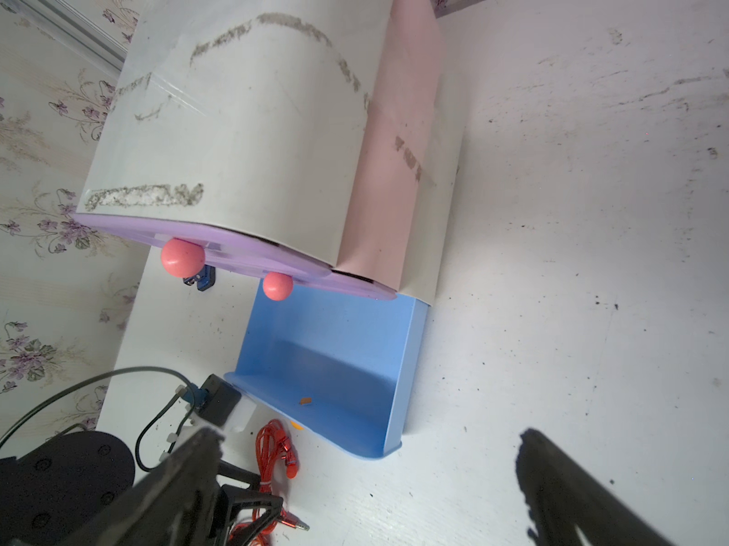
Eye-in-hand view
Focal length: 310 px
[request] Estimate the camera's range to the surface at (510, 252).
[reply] It's 0.275 m away.
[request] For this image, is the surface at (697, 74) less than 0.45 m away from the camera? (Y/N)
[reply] Y
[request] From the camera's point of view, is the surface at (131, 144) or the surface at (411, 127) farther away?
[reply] The surface at (411, 127) sits farther back.
